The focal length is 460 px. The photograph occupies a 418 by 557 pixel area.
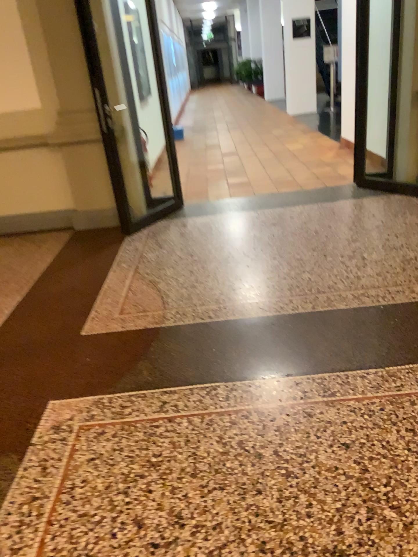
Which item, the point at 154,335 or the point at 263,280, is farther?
the point at 263,280

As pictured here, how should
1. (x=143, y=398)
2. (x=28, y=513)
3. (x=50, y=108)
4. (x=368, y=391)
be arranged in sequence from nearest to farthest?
(x=28, y=513)
(x=368, y=391)
(x=143, y=398)
(x=50, y=108)

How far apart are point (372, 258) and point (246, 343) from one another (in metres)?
1.24

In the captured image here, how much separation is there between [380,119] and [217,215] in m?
1.96

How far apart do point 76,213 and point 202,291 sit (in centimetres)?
210

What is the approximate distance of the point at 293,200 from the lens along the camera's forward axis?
14.3 feet

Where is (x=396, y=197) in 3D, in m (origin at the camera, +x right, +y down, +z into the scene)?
(1.68, -0.66, 4.11)

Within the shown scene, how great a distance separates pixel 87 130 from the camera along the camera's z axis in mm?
4129

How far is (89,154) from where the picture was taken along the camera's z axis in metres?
4.20

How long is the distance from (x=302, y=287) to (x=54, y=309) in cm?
153

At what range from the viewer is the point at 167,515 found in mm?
1468

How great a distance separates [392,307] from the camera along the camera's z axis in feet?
8.03

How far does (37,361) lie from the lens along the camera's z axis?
7.72ft

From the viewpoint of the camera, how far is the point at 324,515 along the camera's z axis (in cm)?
141

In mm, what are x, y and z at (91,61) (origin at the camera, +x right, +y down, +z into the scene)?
(-989, -1795, 3916)

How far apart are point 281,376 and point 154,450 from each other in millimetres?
640

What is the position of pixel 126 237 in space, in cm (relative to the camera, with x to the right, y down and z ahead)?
(-70, -30, 395)

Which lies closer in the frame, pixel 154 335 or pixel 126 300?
pixel 154 335

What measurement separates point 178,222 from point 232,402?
8.11 feet

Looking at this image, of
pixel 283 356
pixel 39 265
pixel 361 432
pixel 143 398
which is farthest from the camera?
pixel 39 265

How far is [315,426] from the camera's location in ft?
5.71

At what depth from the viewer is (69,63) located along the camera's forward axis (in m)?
3.92

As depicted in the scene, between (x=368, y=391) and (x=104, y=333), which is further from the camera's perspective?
(x=104, y=333)
